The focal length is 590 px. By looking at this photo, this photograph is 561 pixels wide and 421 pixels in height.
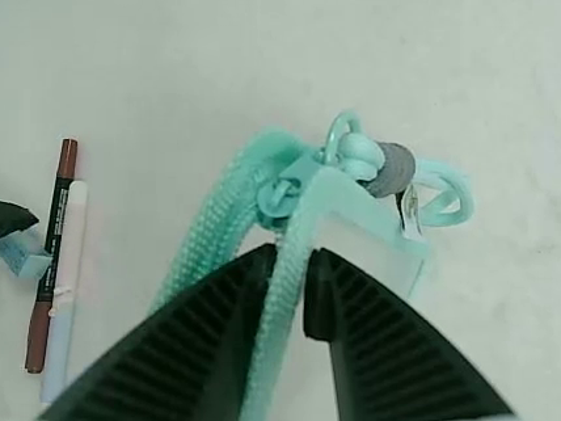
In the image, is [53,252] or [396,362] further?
[53,252]

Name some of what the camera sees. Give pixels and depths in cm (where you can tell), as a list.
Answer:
- grey bead [393,169]
- white pen [64,298]: 34.7 cm
- translucent teal fabric pouch [323,202]

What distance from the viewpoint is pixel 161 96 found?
342 millimetres

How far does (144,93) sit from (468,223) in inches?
7.70

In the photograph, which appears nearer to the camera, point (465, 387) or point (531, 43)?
point (465, 387)

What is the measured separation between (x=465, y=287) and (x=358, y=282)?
0.588 feet

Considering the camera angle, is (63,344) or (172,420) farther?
(63,344)

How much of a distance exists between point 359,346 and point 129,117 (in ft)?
0.90

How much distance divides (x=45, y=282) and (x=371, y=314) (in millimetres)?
280

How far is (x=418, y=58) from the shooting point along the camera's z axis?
302mm

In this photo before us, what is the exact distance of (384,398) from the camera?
9.0cm

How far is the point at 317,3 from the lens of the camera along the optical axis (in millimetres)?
321

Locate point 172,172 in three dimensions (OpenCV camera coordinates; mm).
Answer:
(-61, -22, 336)

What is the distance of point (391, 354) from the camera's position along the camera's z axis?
3.92 inches

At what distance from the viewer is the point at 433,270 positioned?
0.29m

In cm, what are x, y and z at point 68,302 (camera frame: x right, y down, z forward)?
(-11.9, 5.1, 34.6)

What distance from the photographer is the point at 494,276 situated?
0.930 ft

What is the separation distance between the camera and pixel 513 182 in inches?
11.19
